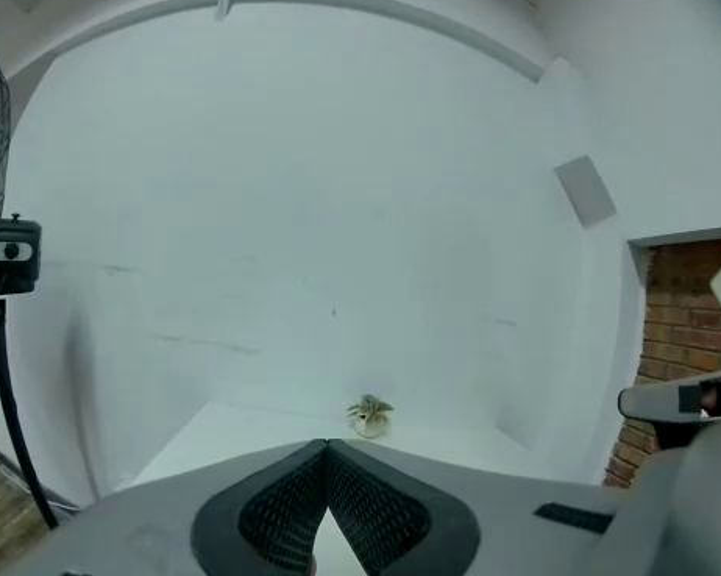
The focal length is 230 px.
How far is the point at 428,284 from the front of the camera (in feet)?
1.802

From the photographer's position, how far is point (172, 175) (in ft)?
1.448

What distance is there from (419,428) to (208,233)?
0.671 m

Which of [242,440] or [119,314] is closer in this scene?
[242,440]

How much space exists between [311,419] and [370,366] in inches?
7.02

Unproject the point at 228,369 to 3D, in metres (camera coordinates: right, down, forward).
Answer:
(-0.285, 0.173, 0.441)

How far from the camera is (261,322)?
466mm

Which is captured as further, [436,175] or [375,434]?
[436,175]

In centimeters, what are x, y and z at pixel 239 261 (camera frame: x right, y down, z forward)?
(-25.4, -6.3, 46.5)

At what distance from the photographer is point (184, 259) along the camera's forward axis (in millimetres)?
438

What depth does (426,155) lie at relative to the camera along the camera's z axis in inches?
22.61

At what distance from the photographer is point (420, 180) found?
56.4 centimetres

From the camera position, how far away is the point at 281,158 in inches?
19.64

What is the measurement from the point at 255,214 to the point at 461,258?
1.591 ft

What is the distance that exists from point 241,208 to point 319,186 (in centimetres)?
17.8

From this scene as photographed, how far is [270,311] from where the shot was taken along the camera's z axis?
47.2 centimetres

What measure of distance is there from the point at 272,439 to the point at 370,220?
0.490 meters

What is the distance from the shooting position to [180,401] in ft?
1.334

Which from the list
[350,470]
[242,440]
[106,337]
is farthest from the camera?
[106,337]

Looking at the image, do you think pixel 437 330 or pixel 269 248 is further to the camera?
pixel 437 330

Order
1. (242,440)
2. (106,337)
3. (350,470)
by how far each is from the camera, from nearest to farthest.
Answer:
(350,470)
(242,440)
(106,337)

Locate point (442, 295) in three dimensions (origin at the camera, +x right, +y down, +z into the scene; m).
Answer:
(0.193, 0.016, 0.555)

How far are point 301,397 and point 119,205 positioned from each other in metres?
0.665
